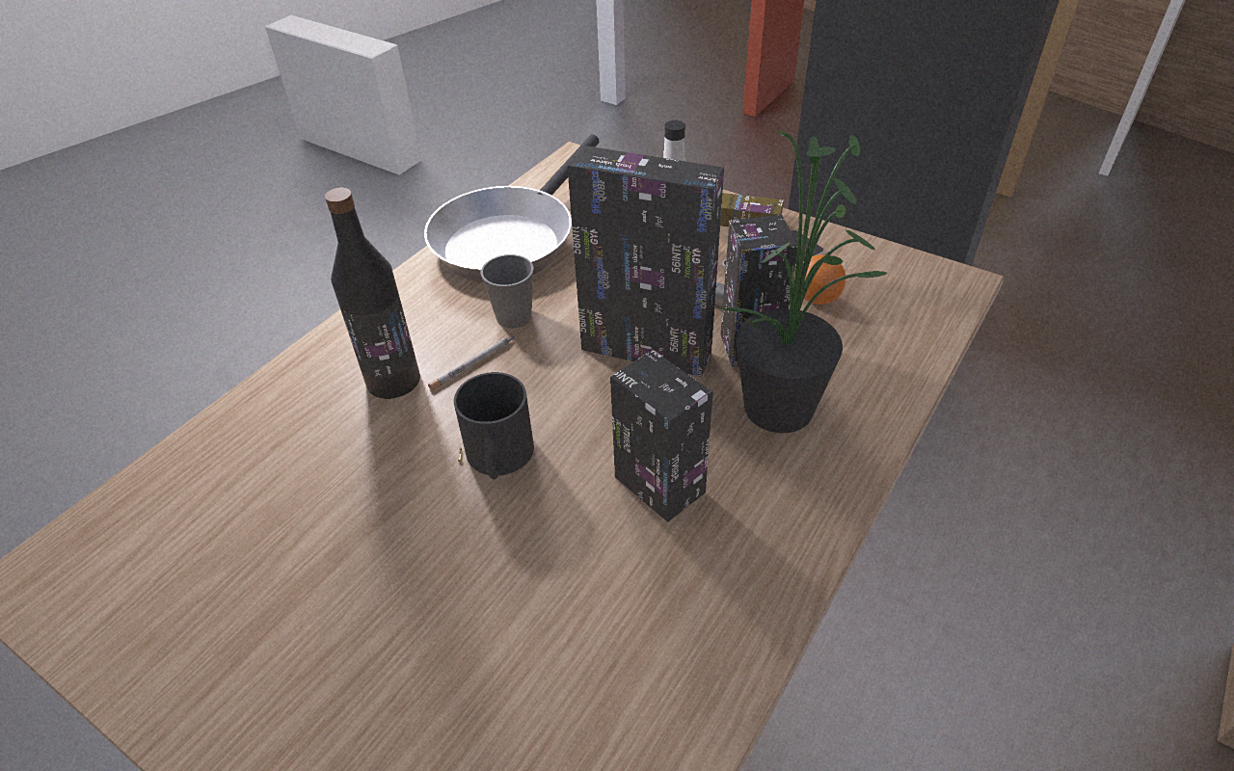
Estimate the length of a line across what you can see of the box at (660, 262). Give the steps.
Physical span ≈ 18.9 cm
Edge pixels: (574, 256), (717, 266)
Apparent span = sqrt((717 - 574)^2 + (266 - 256)^2) = 143 px
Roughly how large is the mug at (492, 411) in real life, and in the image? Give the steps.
Physical span ≈ 13.0 cm
Edge pixels: (484, 373), (507, 473)
Apparent span = sqrt((507 - 484)^2 + (473 - 373)^2) = 103 px
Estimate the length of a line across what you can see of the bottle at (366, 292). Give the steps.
Physical span ≈ 7.3 cm
Edge pixels: (339, 302), (395, 283)
Apparent span = sqrt((395 - 339)^2 + (302 - 283)^2) = 59 px
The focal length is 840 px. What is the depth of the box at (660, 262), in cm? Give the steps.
Depth = focal length * physical span / apparent span = 840 * 18.9 / 143 = 111.0 cm
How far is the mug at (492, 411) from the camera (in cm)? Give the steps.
Depth = focal length * physical span / apparent span = 840 * 13.0 / 103 = 106.0 cm
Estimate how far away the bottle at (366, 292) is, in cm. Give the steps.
Depth = focal length * physical span / apparent span = 840 * 7.3 / 59 = 103.9 cm
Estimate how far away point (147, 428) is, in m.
2.35
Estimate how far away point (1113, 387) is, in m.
2.36
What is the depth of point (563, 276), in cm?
135.4
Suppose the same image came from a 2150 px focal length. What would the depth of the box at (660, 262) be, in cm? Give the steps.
Depth = focal length * physical span / apparent span = 2150 * 18.9 / 143 = 284.2 cm
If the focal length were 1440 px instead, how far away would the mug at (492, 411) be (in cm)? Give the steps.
Depth = focal length * physical span / apparent span = 1440 * 13.0 / 103 = 181.7 cm
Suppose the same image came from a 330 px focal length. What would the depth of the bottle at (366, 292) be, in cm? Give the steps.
Depth = focal length * physical span / apparent span = 330 * 7.3 / 59 = 40.8 cm
